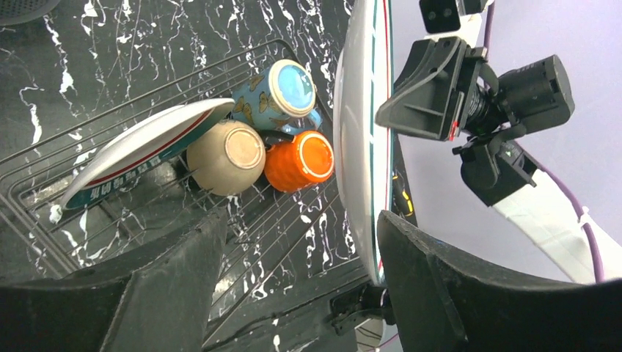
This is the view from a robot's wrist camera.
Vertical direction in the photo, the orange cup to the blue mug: up.
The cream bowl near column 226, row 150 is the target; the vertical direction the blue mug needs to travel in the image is down.
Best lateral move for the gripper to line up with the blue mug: left.
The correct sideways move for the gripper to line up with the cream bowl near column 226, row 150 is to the left.
